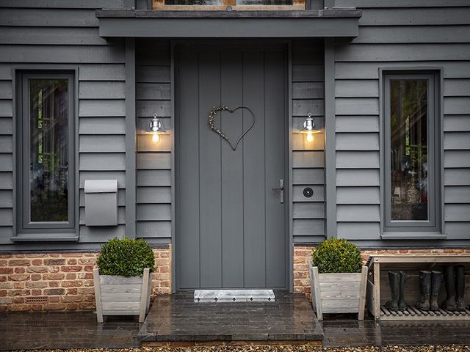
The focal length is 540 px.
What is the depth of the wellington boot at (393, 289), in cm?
514.5
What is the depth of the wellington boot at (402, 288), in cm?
513.7
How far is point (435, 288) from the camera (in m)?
5.145
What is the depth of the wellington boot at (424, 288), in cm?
513.3
